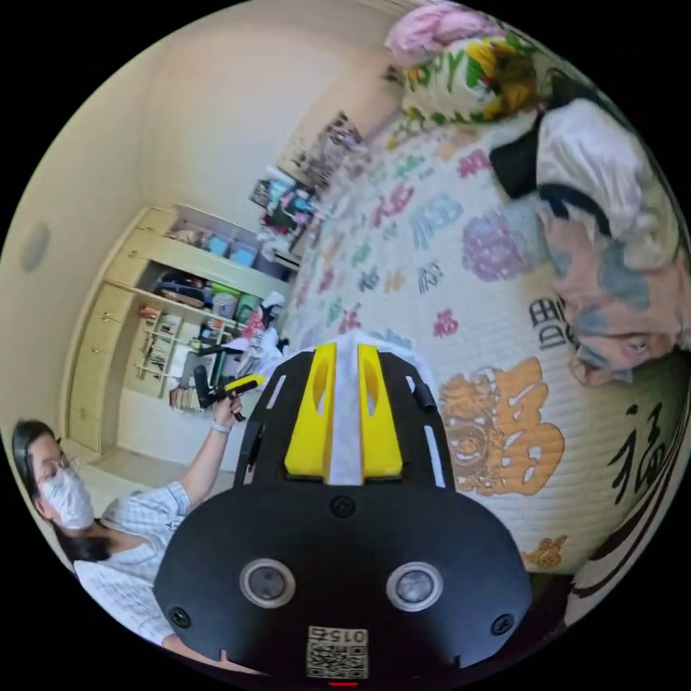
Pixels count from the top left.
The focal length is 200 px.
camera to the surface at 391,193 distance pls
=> Approx. 52.3 cm
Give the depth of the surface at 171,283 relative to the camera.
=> Approx. 182.0 cm
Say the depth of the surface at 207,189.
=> Approx. 153.7 cm
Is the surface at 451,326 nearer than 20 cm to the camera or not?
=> No
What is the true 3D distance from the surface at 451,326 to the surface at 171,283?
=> Approx. 279.8 cm
